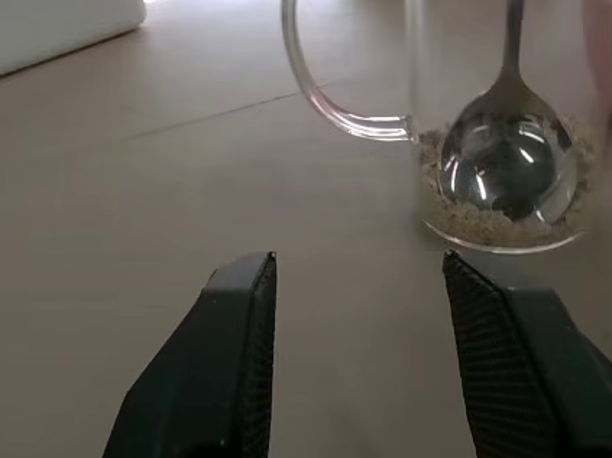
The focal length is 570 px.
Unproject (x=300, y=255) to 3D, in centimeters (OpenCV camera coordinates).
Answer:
(-0.2, 0.8, 18.7)

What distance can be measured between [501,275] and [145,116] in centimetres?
25.0

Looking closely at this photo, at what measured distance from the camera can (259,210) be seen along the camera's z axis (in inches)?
8.33

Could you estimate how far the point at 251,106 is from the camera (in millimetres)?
295

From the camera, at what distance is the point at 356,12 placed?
0.42 meters

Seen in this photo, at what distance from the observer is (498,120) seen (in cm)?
16.3

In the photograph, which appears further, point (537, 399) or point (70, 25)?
point (70, 25)

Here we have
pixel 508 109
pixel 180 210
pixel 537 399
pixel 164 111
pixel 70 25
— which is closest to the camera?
pixel 537 399

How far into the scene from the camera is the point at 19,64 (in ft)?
1.25

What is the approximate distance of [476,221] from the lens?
17.6 cm

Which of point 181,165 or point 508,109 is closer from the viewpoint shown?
point 508,109

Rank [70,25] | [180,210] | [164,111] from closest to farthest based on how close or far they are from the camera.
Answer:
[180,210]
[164,111]
[70,25]

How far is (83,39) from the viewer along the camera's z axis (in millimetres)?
407

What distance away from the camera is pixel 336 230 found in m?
0.20

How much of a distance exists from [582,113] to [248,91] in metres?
0.19

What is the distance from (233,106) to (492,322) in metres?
0.24

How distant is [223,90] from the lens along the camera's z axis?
1.027 feet

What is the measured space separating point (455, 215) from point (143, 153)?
0.500 ft

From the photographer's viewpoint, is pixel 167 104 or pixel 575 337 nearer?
pixel 575 337

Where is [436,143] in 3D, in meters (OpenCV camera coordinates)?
(0.040, -0.026, 0.174)

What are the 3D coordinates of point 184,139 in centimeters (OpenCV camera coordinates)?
(-5.8, -4.3, 27.3)

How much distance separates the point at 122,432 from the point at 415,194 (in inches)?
6.42
